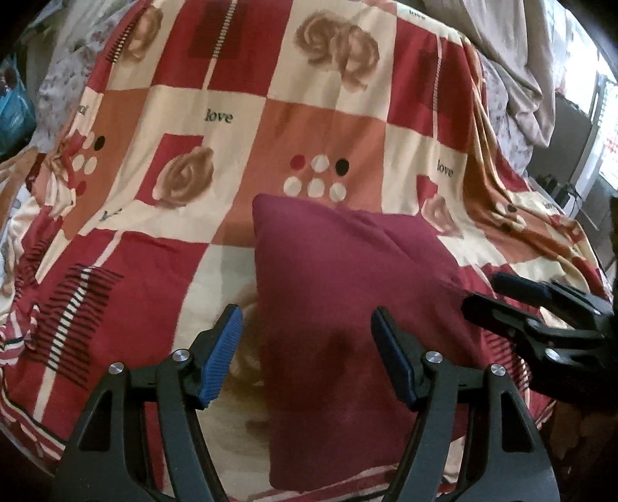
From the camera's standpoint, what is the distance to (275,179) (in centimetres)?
39.1

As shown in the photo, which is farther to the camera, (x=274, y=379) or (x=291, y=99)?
(x=291, y=99)

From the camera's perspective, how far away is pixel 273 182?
15.31 inches

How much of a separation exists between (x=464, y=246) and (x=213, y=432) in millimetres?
453

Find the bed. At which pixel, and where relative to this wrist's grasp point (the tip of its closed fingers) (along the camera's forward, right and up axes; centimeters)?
(162, 247), offset (11.2, -16.6, 4.2)

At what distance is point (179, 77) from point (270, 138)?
0.787 ft

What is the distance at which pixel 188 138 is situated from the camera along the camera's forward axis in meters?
0.354

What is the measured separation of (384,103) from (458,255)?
32.9cm

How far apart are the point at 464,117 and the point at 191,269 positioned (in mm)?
636

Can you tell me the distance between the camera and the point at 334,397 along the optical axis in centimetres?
10.3

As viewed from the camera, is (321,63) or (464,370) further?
(321,63)

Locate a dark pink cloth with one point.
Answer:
(348,294)

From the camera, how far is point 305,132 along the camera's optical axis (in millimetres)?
394

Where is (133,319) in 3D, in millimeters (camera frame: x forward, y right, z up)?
(165, -152, -58)

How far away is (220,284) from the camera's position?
21.7 cm

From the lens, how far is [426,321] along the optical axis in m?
0.144

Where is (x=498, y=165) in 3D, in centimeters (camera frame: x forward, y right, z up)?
(45.5, 51.8, 23.8)

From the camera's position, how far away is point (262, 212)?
0.230m
